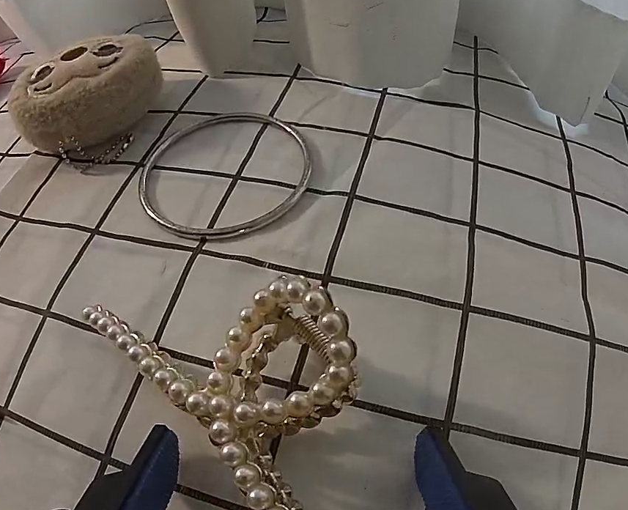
Judging by eye, the plush pouch at (86, 99) is 17 centimetres from the camera.
For point (181, 146) versus point (27, 26), the deeper object is point (27, 26).
Of point (205, 274) and point (119, 407), the one in front from the camera's view is point (119, 407).
Point (443, 204) and point (594, 135) differ in depth, and the closer of them is point (443, 204).
The camera is separated from point (553, 441) by 12 centimetres.
In the real scene, point (205, 274) and the plush pouch at (86, 99) are separated by 10 centimetres, point to point.
